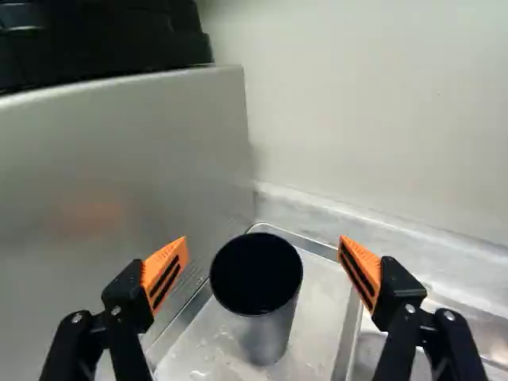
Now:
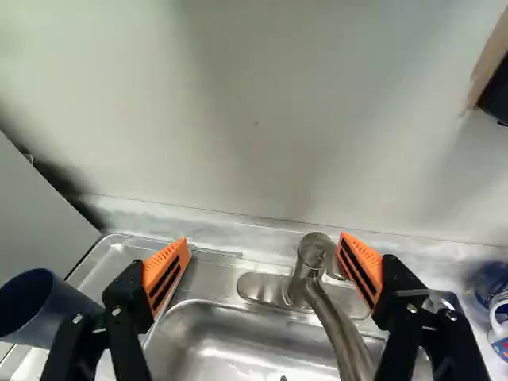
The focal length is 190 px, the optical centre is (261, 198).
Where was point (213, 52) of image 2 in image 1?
out of view
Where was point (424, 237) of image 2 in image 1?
out of view
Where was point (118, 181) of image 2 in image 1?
[298, 166]
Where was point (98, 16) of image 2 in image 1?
out of view
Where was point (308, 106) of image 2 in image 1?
out of view
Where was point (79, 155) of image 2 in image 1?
[274, 133]
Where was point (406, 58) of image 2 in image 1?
out of view
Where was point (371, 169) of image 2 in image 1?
out of view
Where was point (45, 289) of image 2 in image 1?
[254, 262]
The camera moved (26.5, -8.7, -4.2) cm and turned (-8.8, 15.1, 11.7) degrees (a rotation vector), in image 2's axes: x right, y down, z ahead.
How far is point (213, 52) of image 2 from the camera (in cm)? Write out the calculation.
Match in image 1: out of view, so can't triangulate
Estimated depth: about 21.4 cm
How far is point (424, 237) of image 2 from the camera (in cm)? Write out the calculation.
Match in image 1: out of view, so can't triangulate
Estimated depth: about 36.5 cm
